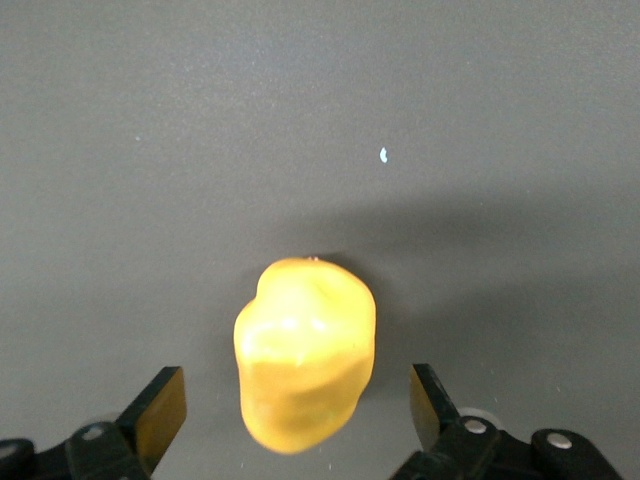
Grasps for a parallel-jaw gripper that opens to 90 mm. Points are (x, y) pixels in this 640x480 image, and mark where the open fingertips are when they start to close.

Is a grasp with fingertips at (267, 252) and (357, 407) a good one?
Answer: Yes

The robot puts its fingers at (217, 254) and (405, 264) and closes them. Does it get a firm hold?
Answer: No

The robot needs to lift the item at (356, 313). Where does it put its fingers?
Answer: [[221, 336], [396, 342]]

